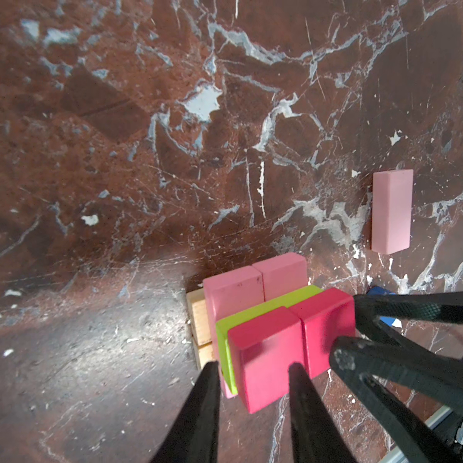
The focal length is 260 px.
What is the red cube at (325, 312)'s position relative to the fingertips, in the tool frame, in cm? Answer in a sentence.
Measured from the fingertips in the gripper frame, the red cube at (325, 312) lies 3.2 cm right, 0.3 cm up and 2.9 cm forward.
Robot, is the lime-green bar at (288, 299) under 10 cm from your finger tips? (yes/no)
yes
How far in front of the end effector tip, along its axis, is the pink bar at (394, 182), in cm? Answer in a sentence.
The forward distance from the fingertips along the approach axis to the pink bar at (394, 182) is 12.8 cm.
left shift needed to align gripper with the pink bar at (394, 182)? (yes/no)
no
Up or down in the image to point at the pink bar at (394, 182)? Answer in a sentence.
To line up on the pink bar at (394, 182), the camera view shows the gripper should go up.
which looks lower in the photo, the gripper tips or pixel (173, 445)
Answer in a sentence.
Pixel (173, 445) is lower in the photo.
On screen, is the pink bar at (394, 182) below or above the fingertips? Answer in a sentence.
The pink bar at (394, 182) appears above the fingertips in the photo.
